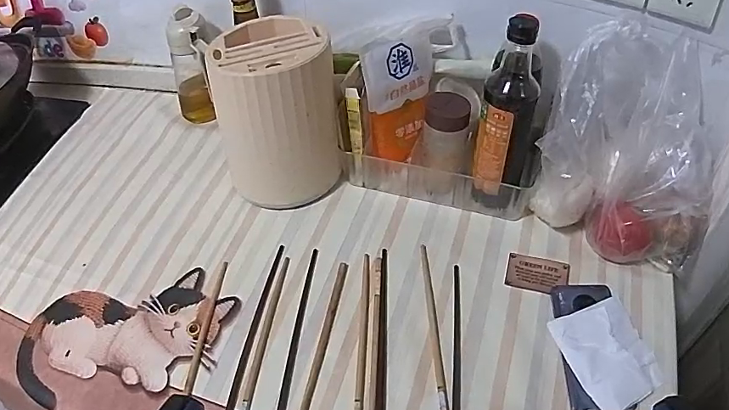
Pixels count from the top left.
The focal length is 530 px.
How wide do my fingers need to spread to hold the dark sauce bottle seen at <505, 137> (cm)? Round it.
roughly 6 cm
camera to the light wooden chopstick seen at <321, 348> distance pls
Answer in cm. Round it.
roughly 54 cm
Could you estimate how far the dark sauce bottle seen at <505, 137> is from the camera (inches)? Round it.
roughly 23 in
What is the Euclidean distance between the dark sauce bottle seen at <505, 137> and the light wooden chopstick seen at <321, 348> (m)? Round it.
roughly 0.31 m
